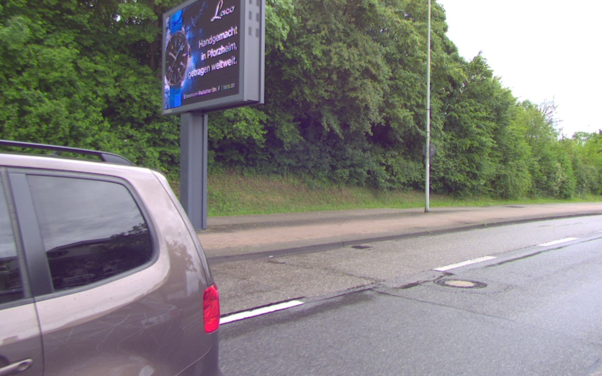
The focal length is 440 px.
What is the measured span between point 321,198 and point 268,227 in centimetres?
931

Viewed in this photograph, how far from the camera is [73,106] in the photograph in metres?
13.5

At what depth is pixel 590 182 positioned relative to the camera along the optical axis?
46345 millimetres

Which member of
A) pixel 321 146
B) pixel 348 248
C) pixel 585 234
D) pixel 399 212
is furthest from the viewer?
pixel 321 146

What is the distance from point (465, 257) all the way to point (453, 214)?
10.1m

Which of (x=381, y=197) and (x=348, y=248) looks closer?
(x=348, y=248)

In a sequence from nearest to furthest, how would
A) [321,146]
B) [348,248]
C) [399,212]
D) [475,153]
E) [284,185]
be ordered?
1. [348,248]
2. [399,212]
3. [284,185]
4. [321,146]
5. [475,153]

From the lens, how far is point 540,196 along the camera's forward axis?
38.2 metres

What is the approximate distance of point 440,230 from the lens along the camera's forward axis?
46.1 feet

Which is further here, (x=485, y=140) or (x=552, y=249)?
(x=485, y=140)

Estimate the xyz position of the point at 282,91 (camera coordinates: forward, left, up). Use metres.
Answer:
(19.13, 0.83, 4.08)

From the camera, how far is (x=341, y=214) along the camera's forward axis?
653 inches

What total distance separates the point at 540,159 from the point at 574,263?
108 ft

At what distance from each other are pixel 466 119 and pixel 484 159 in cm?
278

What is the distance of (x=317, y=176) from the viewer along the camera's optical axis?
2279 cm

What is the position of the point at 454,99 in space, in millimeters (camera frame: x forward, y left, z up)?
(30084, -10336, 5739)

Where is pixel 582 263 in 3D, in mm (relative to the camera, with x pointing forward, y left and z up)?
(8682, -5332, -1378)

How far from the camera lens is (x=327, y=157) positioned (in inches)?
982

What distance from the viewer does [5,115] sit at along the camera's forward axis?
11.9 metres

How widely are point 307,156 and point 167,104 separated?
1102 centimetres

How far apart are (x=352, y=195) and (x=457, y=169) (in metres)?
9.30

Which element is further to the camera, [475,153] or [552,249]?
[475,153]

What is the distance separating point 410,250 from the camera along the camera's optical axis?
997 centimetres
